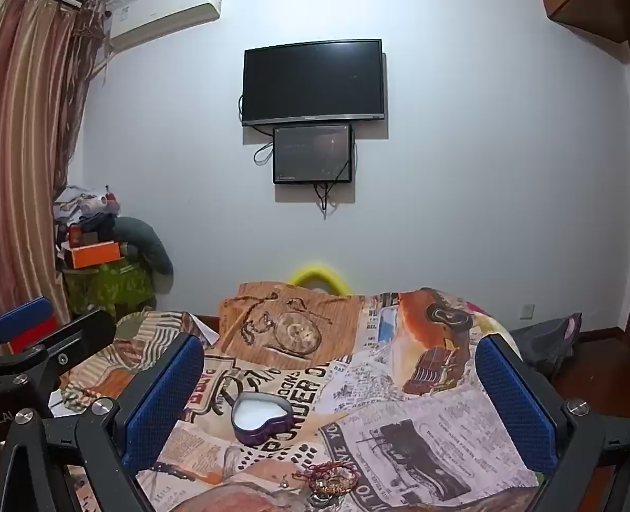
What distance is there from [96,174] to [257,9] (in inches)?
59.90

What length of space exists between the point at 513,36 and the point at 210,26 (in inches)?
70.26

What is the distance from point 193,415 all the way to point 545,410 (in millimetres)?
536

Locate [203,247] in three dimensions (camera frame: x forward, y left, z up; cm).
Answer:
(181.2, 64.8, 4.4)

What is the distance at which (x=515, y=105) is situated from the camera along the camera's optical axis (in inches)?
53.40

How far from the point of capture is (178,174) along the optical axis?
1.75 meters

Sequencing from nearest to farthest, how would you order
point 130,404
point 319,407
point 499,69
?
point 130,404, point 319,407, point 499,69

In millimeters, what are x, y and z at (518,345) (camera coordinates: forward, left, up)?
(1392, -1042, -471)

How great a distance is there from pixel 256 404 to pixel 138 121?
1943mm

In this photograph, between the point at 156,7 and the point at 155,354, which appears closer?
the point at 155,354

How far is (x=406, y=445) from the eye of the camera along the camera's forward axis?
38.5 centimetres

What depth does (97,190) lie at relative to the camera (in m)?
1.87

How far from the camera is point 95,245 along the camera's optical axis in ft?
4.65

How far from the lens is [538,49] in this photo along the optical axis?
48.93 inches

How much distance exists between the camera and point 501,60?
4.307 feet

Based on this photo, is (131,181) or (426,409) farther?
(131,181)

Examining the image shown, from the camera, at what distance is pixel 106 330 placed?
0.14m

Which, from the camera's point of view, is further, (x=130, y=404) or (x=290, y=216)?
(x=290, y=216)

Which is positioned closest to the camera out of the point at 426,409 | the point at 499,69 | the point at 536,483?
the point at 536,483

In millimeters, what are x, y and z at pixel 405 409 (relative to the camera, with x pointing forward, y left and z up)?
(467, -142, -249)

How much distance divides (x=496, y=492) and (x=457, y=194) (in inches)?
58.34

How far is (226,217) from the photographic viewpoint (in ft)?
5.75

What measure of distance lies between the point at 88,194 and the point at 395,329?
192.3 cm
